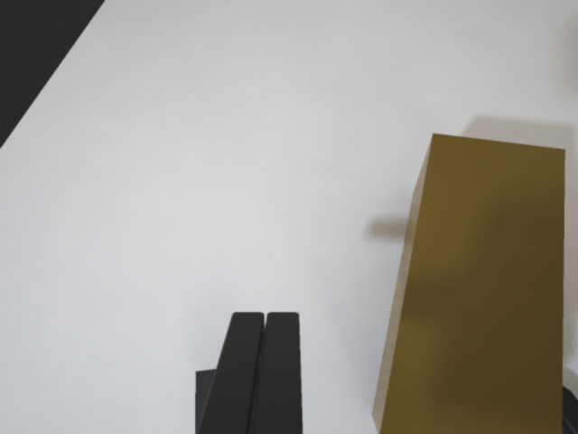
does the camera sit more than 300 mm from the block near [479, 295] nope
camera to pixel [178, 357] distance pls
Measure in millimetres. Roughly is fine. Pixel [178, 357] sits about 201 mm away.
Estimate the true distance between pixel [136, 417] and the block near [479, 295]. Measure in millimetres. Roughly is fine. That's roughly 191 mm.
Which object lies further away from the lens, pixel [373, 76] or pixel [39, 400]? The farther one is pixel [373, 76].
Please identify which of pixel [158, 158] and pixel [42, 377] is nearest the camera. It's pixel [42, 377].
